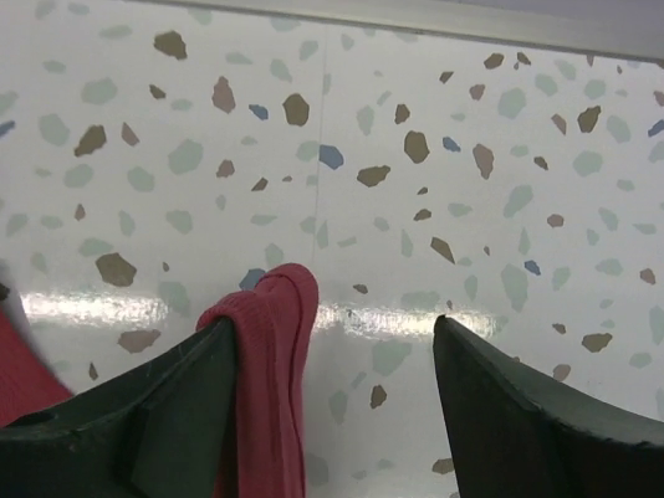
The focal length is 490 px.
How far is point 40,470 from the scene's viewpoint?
0.051 metres

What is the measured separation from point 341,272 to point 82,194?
0.142 metres

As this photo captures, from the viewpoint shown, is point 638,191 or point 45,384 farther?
point 638,191

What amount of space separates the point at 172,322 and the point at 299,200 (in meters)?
0.093

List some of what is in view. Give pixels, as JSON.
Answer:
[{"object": "red strap", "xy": [272, 375]}]

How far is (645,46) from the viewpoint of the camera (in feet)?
1.018

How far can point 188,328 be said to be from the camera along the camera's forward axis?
0.253 metres

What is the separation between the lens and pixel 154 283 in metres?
0.255

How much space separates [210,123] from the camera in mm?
271

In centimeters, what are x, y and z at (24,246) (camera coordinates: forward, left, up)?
(25.0, 15.7, 0.1)

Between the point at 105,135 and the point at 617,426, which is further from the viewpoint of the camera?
the point at 105,135

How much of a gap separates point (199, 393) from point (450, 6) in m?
0.281

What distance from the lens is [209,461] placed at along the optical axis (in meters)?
0.117

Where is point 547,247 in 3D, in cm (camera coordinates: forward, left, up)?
(28.2, -12.5, 0.1)

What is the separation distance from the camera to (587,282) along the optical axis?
282 millimetres

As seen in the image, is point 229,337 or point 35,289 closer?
point 229,337

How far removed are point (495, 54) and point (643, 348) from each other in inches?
7.70

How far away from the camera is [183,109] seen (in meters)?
0.270
